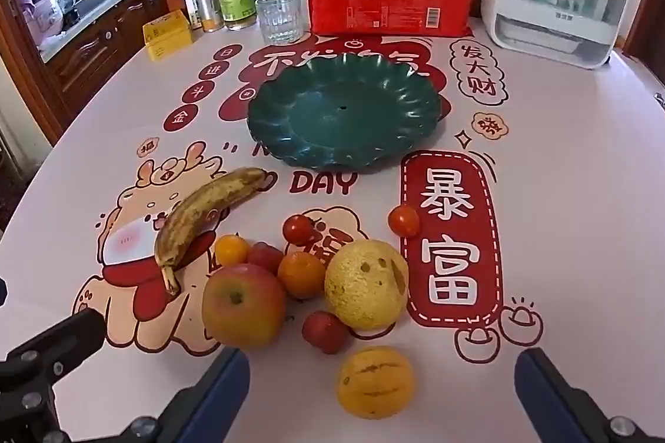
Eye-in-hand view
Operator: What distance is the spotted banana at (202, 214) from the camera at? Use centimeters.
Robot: About 31.8 centimeters
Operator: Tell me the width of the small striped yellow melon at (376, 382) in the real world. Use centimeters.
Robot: About 5.3 centimeters
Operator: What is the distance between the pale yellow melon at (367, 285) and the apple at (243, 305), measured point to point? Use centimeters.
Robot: About 9.1 centimeters
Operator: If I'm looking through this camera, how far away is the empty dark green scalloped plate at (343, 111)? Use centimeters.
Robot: About 42.6 centimeters
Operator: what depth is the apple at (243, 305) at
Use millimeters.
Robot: About 241 millimeters
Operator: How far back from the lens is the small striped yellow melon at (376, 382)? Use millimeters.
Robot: About 218 millimeters
